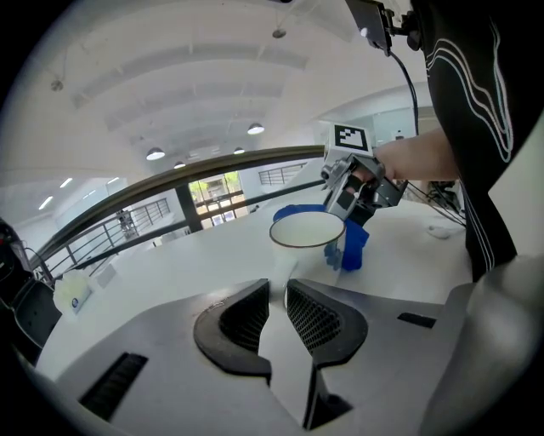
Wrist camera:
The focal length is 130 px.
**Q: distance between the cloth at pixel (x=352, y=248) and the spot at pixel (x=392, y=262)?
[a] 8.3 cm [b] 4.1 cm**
[a] 8.3 cm

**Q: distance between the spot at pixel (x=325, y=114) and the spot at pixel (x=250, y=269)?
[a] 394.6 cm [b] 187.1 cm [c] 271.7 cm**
[a] 394.6 cm

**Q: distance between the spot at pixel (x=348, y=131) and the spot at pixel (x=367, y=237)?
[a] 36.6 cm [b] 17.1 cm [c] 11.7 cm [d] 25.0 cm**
[b] 17.1 cm

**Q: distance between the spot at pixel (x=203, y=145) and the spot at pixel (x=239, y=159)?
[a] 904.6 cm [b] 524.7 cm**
[b] 524.7 cm

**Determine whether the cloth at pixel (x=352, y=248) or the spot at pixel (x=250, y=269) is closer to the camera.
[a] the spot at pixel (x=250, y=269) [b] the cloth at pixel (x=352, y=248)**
[b] the cloth at pixel (x=352, y=248)

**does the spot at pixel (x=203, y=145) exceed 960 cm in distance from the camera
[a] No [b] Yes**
[a] No

